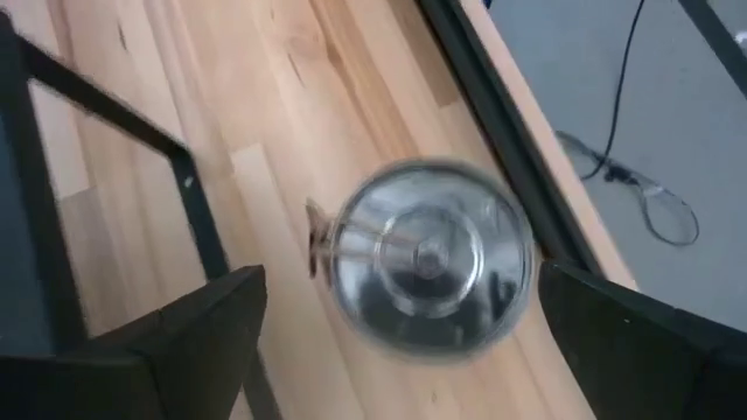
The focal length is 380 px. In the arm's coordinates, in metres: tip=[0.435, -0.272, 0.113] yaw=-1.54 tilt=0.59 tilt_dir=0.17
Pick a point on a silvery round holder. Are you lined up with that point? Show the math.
Silvery round holder: pixel (421, 251)
Going straight down, the gripper lands at: (405, 283)
Offset right in the image ≈ 0.006 m
Offset up in the image ≈ 0.013 m
Image right, in the arm's axes = (cos(yaw), sin(yaw)) = (cos(-1.54), sin(-1.54)) = (0.031, -1.000)
Image up, in the arm's axes = (-sin(yaw), cos(yaw)) = (1.000, 0.031)
Move = offset right * image right + offset up * image up = 0.006 * (0.031, -1.000) + 0.013 * (1.000, 0.031) = (0.013, -0.006) m
Goal = tip + move = (0.435, -0.272) + (0.013, -0.006) = (0.448, -0.278) m
Distance to move = sqrt(0.013^2 + (-0.006)^2) = 0.014 m
Lined up (within 0.02 m)? 0.014 < 0.02, so yes
